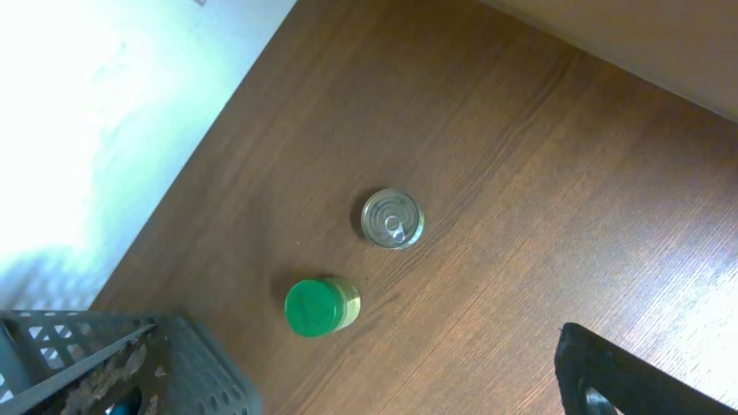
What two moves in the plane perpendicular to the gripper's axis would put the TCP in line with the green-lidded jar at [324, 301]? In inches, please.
The sideways and vertical offset from the gripper's axis to the green-lidded jar at [324, 301] is 1.9 inches to the left and 7.9 inches down.
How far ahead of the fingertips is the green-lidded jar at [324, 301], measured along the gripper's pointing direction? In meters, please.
0.267 meters more.
